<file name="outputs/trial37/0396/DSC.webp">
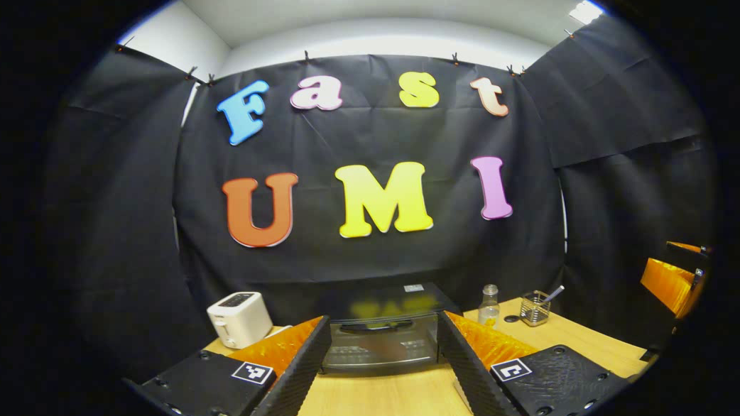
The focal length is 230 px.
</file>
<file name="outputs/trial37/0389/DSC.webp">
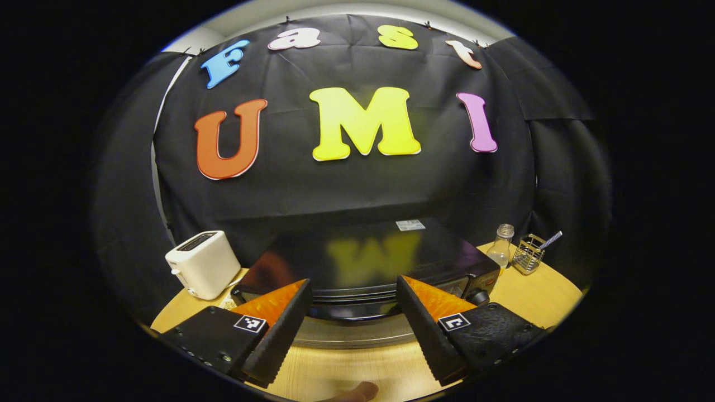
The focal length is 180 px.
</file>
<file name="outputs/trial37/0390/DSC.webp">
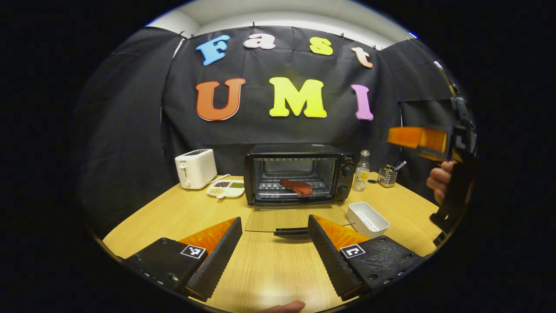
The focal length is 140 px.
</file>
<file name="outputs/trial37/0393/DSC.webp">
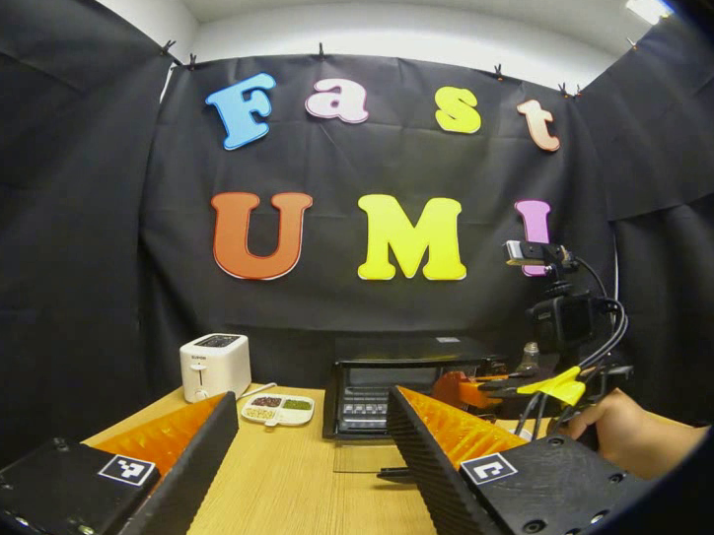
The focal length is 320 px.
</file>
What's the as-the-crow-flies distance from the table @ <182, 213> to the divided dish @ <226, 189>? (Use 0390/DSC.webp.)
Around 21.0 centimetres

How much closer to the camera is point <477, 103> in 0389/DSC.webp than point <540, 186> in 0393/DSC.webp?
50.9 centimetres

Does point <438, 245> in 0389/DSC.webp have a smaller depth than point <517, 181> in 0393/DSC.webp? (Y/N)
Y

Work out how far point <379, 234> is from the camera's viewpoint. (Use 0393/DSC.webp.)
Around 95.9 centimetres

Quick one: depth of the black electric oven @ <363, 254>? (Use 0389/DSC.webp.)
Around 23.2 centimetres

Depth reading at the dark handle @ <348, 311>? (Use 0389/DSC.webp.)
Around 14.0 centimetres

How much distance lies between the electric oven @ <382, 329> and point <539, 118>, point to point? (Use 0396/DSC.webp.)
Around 130.2 centimetres

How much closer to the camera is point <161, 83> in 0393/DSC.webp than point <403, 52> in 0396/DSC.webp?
21.1 centimetres

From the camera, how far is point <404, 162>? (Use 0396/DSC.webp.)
Around 86.3 centimetres

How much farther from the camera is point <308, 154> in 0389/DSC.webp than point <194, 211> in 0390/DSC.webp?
13.9 centimetres

